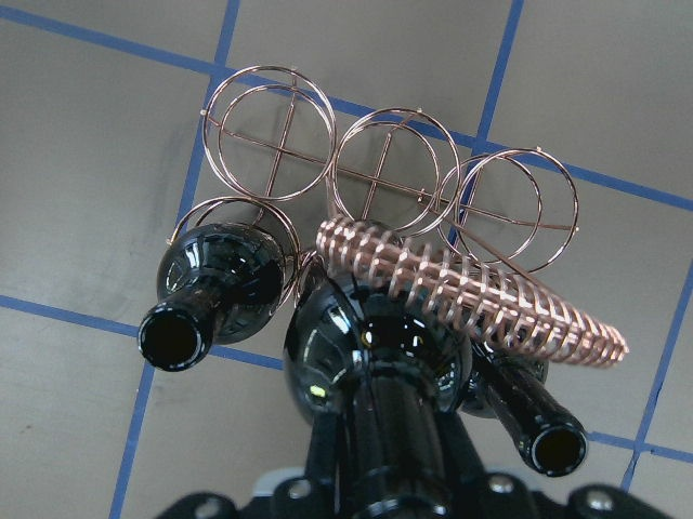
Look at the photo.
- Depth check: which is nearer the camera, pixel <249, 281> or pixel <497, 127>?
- Pixel <249, 281>.
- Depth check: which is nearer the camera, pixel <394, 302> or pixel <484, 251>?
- Pixel <394, 302>.
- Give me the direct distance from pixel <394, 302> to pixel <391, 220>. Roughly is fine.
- 28 cm.
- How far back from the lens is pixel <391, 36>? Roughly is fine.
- 43 cm.
